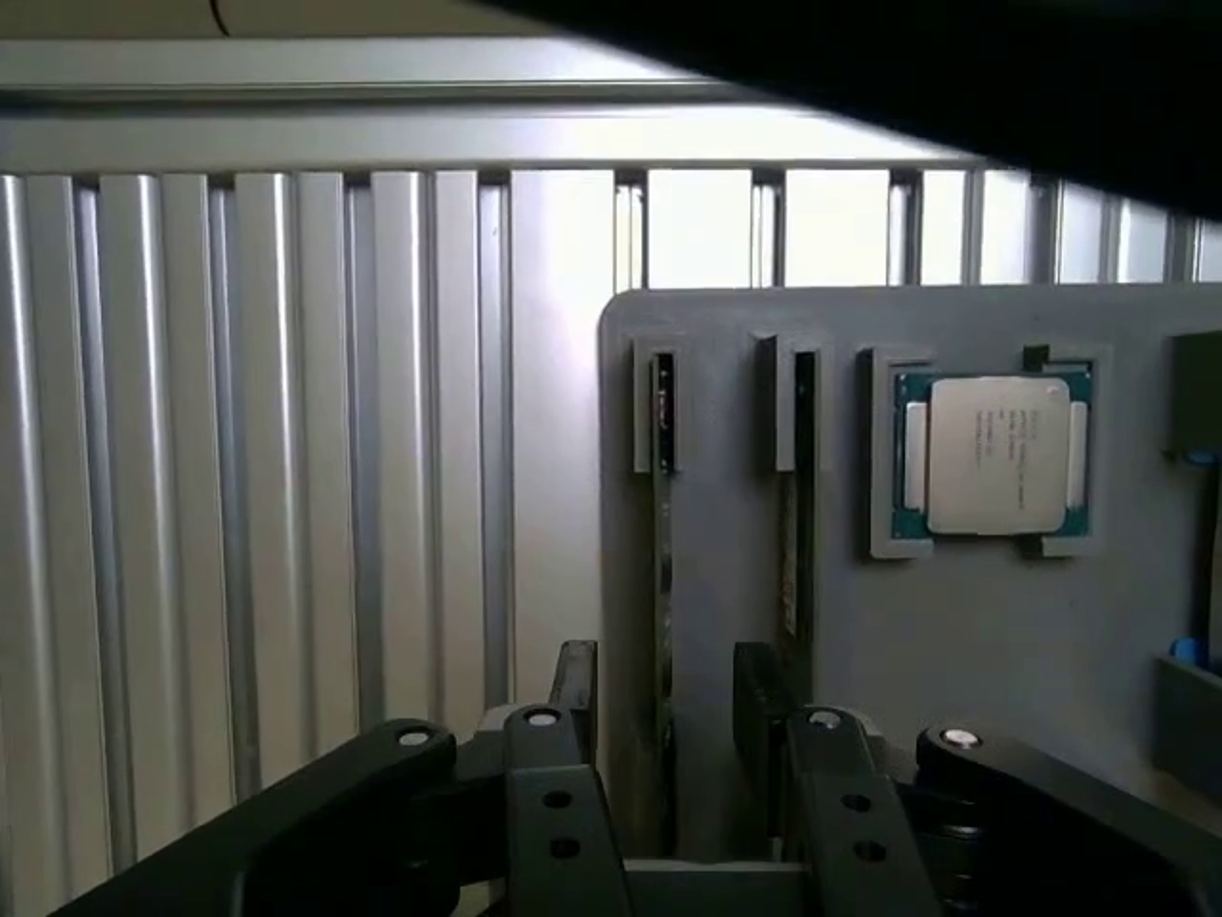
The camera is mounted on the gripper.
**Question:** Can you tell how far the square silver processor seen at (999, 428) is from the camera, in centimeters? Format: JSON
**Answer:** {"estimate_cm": 19.9}

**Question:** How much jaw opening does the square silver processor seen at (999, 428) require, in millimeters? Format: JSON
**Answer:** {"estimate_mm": 38}

